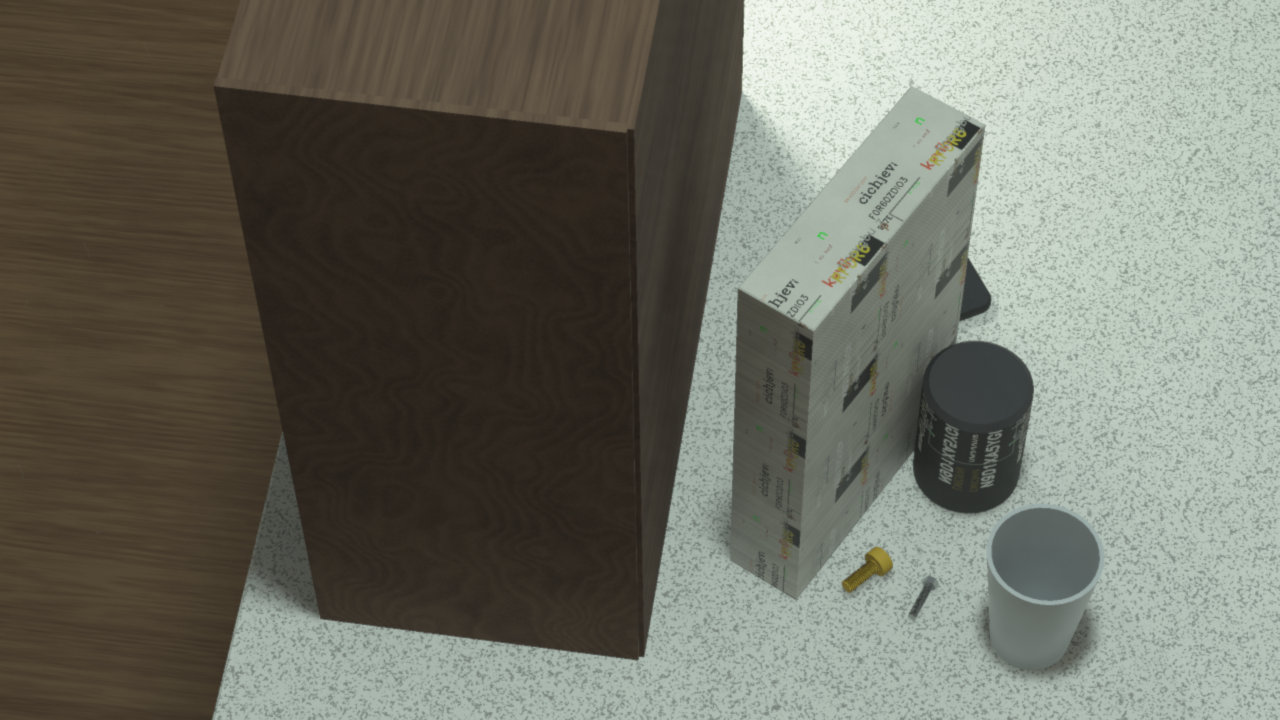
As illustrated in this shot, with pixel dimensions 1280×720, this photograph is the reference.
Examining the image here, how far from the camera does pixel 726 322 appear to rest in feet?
7.028

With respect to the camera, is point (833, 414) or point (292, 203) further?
point (833, 414)

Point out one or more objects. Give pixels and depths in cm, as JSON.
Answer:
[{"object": "can", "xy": [972, 426], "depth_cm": 196.0}]

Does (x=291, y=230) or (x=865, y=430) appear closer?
(x=291, y=230)

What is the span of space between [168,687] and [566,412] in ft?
3.528

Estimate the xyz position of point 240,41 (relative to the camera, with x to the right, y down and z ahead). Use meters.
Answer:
(-0.210, -0.167, 1.563)

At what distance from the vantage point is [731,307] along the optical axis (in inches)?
84.63

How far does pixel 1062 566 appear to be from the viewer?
1.962m

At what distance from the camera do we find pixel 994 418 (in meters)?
1.961

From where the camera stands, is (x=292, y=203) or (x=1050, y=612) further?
(x=1050, y=612)

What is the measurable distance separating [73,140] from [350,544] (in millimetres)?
1278

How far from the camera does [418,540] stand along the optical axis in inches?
74.78

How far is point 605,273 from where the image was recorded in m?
1.629

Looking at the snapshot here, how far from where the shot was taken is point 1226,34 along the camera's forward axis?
229.1cm

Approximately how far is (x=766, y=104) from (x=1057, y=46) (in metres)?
0.232

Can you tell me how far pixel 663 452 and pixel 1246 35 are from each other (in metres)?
0.648

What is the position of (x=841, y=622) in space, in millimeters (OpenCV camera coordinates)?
(136, 177, 2001)

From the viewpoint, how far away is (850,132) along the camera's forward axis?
7.350ft
